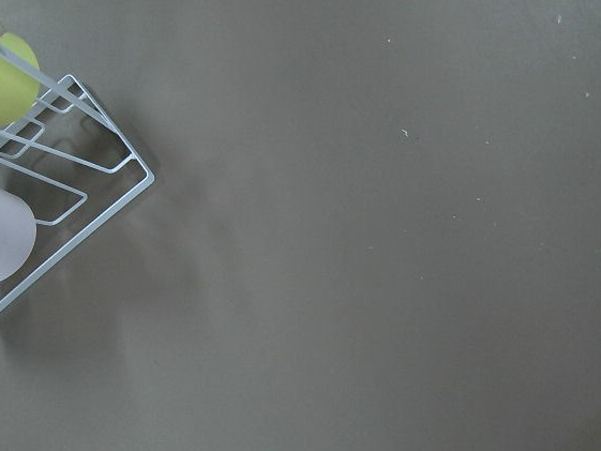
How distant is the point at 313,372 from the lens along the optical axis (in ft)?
1.375

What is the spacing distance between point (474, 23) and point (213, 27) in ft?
0.779

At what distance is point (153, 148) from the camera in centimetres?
46.5

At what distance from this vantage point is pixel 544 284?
409 mm

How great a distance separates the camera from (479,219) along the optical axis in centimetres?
42.3

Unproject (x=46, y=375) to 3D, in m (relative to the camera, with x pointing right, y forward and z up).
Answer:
(-0.230, 0.444, -0.136)

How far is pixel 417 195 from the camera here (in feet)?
1.416

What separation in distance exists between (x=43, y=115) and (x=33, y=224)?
14.7cm

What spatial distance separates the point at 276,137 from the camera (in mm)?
453

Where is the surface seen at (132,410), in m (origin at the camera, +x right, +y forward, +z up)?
(-0.148, 0.431, -0.163)

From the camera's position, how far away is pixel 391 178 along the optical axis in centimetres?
43.6

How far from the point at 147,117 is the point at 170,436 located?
28.9 centimetres

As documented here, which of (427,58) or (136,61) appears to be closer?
(427,58)

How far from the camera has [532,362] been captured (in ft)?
1.316

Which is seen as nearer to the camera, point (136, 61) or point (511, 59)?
point (511, 59)

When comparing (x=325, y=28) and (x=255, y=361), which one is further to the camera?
(x=325, y=28)

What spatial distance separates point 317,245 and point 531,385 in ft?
0.680

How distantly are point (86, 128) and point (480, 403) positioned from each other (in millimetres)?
427

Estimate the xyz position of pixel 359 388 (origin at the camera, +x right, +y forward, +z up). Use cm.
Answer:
(4.9, 41.3, -13.6)

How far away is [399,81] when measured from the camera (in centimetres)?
44.8

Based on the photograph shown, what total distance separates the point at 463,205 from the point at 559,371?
15.4cm
